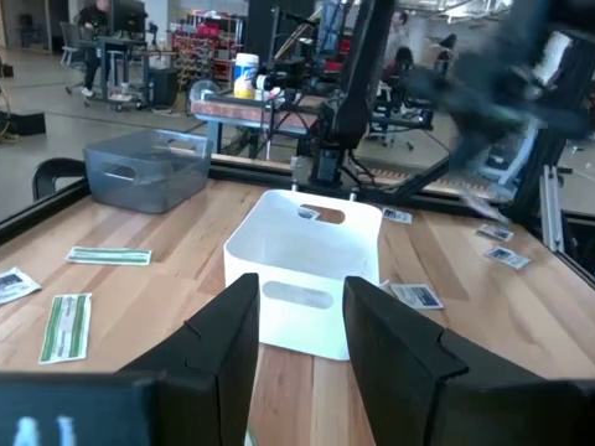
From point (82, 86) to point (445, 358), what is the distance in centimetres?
533.0

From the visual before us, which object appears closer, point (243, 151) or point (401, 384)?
point (401, 384)

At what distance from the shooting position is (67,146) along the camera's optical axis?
3.621 metres

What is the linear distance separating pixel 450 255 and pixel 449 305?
14.3 centimetres

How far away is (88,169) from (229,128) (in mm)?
1615

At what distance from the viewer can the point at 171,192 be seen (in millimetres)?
582

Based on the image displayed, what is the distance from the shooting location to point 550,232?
675 mm

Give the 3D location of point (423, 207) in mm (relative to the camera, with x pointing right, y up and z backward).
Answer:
(230, 28, -756)

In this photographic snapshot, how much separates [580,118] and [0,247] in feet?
2.050

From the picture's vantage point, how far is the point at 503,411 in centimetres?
4.8

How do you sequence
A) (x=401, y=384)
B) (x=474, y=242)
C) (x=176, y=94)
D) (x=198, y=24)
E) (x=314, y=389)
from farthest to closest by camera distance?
(x=176, y=94), (x=198, y=24), (x=474, y=242), (x=314, y=389), (x=401, y=384)

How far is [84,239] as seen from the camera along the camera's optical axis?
47.7cm

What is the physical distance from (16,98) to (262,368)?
16.667ft

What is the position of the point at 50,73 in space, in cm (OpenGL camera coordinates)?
(-290.4, 175.5, -452.4)

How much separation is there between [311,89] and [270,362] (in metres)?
1.629

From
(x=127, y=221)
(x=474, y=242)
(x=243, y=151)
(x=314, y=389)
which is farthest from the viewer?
(x=243, y=151)

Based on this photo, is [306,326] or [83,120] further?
[83,120]

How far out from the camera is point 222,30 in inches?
161.86

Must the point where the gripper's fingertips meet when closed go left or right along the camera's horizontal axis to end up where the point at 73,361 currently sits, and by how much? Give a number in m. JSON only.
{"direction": "left", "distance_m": 0.178}

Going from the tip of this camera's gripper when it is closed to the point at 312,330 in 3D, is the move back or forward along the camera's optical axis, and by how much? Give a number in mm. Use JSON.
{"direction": "forward", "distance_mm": 223}

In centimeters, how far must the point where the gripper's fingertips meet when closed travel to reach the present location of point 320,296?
21.9

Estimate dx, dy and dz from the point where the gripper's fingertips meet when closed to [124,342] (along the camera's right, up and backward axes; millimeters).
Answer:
(-149, -81, -219)

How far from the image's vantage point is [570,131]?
1.338ft

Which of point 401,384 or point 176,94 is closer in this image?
point 401,384

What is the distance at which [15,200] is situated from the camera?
8.426 feet

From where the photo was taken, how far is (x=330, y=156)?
0.732 meters

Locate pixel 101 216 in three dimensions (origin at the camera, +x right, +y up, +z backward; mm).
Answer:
(-276, 10, -545)
